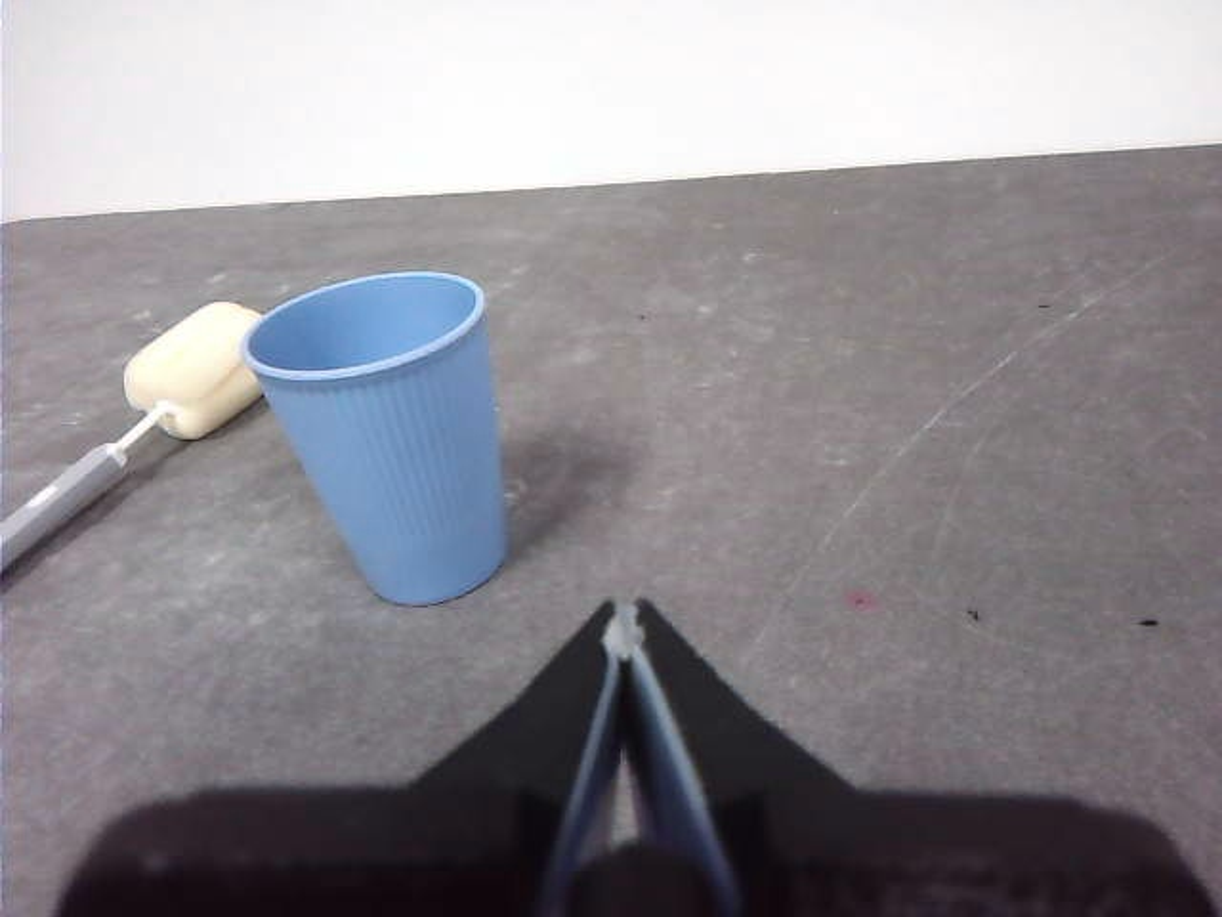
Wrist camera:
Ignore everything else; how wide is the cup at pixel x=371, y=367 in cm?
6.7 cm
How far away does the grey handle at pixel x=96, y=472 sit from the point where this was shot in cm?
40.6 cm
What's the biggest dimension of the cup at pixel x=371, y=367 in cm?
12.1 cm
